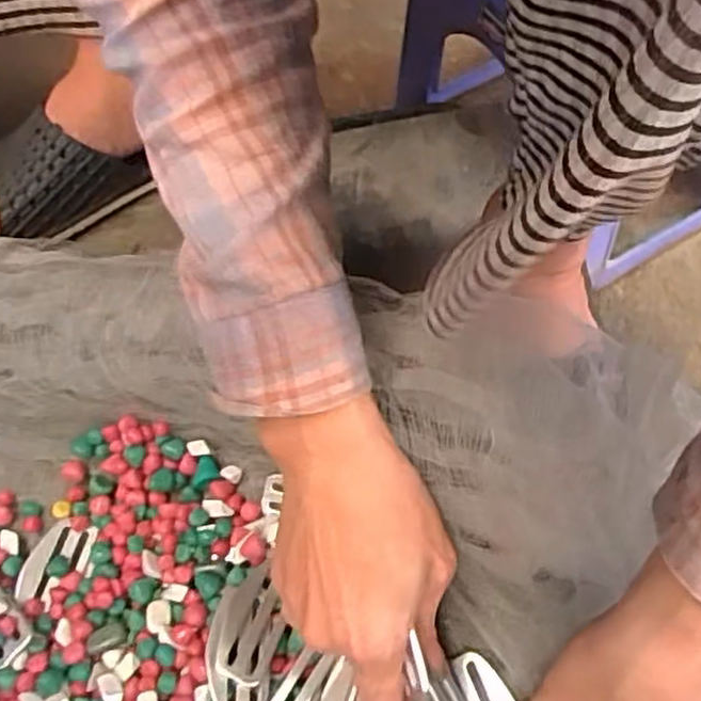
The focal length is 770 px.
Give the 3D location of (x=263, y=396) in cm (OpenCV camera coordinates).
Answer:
(-3.3, 1.8, 29.8)

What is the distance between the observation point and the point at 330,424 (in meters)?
0.294

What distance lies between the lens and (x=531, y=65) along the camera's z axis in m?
0.273

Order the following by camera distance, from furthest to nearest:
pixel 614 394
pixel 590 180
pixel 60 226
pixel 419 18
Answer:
1. pixel 419 18
2. pixel 60 226
3. pixel 614 394
4. pixel 590 180

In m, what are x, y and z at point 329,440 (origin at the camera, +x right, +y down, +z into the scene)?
(-0.008, 0.034, 0.295)

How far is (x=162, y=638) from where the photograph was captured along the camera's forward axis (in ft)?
1.195

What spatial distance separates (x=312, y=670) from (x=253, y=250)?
0.645 feet

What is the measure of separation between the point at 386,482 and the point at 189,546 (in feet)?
0.458

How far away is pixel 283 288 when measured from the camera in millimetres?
291

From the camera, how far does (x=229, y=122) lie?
0.284 meters

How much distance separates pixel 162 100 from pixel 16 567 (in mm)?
251

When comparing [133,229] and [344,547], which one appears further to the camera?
[133,229]

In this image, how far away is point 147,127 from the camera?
29.7 cm

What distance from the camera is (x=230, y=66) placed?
11.17 inches

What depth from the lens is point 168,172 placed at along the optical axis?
30.4 cm

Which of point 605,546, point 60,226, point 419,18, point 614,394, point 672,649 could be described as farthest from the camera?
point 419,18

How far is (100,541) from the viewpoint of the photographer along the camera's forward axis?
15.59 inches

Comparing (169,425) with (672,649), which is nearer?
(672,649)

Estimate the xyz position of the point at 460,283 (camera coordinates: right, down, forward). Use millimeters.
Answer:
(42, -25, 286)

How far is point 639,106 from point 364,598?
0.200 meters

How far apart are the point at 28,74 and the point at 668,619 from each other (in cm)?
95.8

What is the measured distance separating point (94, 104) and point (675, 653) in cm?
43.3

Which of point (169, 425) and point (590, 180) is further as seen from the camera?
point (169, 425)
